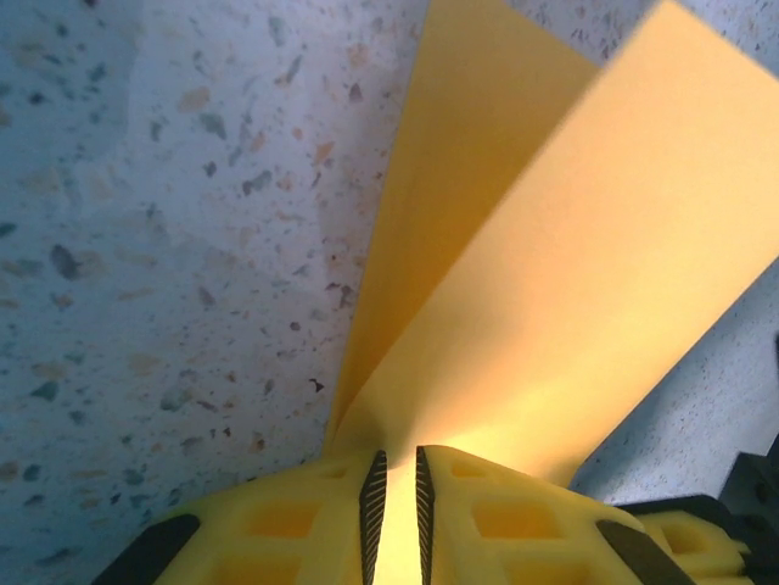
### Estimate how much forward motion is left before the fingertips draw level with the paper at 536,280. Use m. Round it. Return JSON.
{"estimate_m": 0.02}

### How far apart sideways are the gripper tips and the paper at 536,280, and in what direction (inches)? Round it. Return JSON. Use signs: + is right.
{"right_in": 1}

